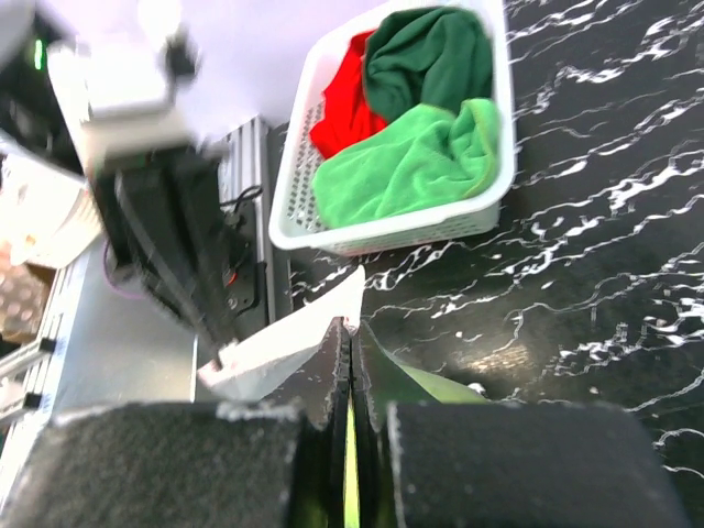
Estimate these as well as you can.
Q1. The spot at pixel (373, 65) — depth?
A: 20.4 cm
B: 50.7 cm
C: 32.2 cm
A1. B

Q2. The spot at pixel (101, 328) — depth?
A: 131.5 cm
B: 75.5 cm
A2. B

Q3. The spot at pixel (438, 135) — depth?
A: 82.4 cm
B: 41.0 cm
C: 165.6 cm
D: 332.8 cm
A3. B

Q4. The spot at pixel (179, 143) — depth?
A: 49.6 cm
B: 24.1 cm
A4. B

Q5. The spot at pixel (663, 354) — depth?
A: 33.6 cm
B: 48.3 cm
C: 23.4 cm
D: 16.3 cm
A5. A

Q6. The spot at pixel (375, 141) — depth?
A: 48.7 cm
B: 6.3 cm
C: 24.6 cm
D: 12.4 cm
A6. A

